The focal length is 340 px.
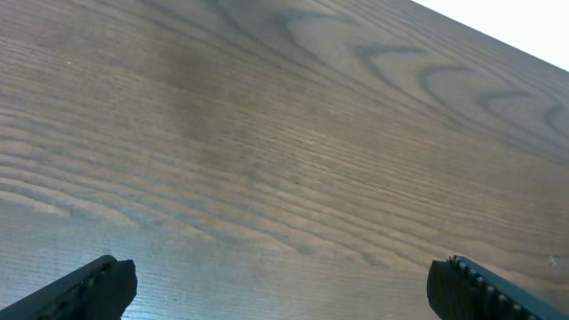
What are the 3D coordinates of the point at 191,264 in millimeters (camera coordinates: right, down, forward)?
(-90, 101, 330)

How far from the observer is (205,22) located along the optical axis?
361mm

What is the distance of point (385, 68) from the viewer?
0.43 meters

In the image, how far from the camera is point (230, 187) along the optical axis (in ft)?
1.15

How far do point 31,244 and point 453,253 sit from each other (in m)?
0.46

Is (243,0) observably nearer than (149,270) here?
No

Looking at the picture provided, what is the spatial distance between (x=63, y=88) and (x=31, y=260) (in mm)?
154

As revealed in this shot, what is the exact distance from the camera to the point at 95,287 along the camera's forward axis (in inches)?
3.28

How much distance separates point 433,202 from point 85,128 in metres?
0.40

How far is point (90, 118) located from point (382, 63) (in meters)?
0.34

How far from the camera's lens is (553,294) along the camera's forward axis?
19.13 inches

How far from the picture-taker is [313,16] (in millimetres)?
406

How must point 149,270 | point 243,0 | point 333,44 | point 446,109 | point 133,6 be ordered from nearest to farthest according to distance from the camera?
point 149,270 < point 133,6 < point 243,0 < point 333,44 < point 446,109

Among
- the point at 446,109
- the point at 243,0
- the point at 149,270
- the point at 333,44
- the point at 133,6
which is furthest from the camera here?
the point at 446,109

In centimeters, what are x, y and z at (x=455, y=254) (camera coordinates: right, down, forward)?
(22.1, 12.2, 43.6)

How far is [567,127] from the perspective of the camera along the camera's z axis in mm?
538

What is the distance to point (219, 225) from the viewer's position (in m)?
0.34

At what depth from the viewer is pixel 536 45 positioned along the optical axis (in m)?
0.51

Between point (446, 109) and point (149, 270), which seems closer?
point (149, 270)

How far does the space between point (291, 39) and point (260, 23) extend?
0.131ft

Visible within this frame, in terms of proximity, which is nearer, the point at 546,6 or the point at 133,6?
the point at 133,6

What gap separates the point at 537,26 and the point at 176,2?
477mm

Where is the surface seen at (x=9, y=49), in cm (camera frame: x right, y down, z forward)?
(-24.6, -9.9, 29.9)
